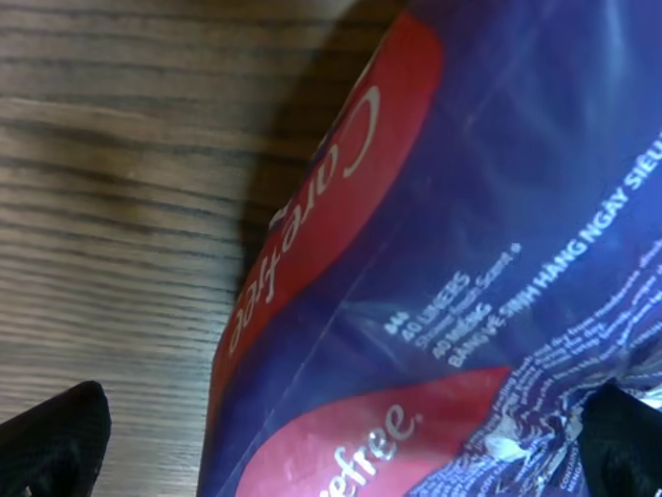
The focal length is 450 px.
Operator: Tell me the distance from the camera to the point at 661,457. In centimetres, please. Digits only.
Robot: 6.6
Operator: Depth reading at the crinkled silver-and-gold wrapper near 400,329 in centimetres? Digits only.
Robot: Not in view.
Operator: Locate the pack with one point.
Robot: 515,276
